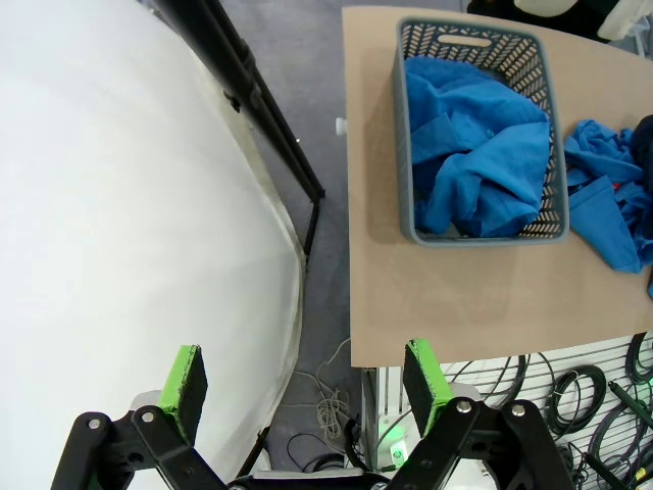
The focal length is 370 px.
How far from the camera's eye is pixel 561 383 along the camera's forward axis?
26.40 inches

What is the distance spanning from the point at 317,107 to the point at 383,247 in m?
1.033

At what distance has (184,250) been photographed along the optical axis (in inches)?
23.42

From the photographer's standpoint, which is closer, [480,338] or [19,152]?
[19,152]

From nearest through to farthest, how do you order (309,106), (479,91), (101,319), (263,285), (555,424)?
(101,319)
(479,91)
(555,424)
(263,285)
(309,106)

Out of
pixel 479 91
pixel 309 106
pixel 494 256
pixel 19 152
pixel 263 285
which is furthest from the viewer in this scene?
pixel 309 106

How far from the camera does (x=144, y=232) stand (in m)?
0.493

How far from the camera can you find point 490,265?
1.784 feet

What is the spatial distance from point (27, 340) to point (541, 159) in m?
0.615

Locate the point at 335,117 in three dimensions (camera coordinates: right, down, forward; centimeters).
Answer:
(3.6, -51.2, 140.6)

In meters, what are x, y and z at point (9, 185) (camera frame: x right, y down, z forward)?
(-0.296, -0.058, 0.250)

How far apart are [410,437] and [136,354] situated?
0.544 metres

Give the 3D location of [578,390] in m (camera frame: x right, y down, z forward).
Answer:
(0.590, 0.335, 0.680)

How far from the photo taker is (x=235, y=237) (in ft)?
2.802

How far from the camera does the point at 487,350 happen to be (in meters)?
0.547

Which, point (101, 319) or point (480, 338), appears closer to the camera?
point (101, 319)

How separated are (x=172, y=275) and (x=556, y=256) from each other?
2.055ft

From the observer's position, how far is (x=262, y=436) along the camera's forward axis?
1.378 m

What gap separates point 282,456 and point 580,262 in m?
1.408

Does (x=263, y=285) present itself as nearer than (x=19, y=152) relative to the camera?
No

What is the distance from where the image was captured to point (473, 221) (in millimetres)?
484

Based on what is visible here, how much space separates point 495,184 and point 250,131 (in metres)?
1.179

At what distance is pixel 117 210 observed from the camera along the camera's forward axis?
0.439 meters
